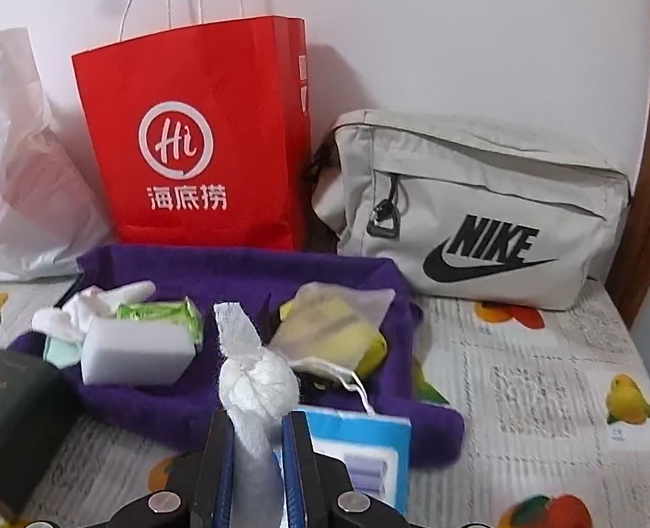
i need the depth for the dark green book at 4,432
A) 19.3 centimeters
B) 6.2 centimeters
C) 11.0 centimeters
A
I'm checking: the point at 541,523 further than 10 centimeters from the camera?
A) Yes
B) No
A
What is the depth value of the white gauze pouch at 253,392?
A) 21.0 centimeters
B) 11.2 centimeters
C) 6.0 centimeters
D) 3.2 centimeters
B
what is distance of the point at 256,424 to the camera
A) 10.5 centimeters
B) 21.0 centimeters
A
